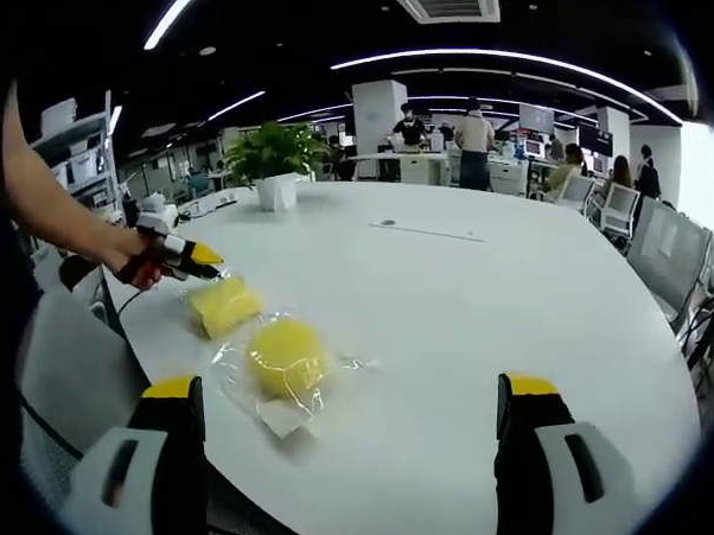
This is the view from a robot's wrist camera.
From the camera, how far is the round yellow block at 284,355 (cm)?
21.5 centimetres
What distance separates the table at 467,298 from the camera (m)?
0.332 metres
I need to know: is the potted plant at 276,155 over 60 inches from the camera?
no
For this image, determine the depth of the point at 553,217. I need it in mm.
640 millimetres
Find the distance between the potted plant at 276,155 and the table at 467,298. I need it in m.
0.711 metres
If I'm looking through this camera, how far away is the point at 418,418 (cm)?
18.7 centimetres
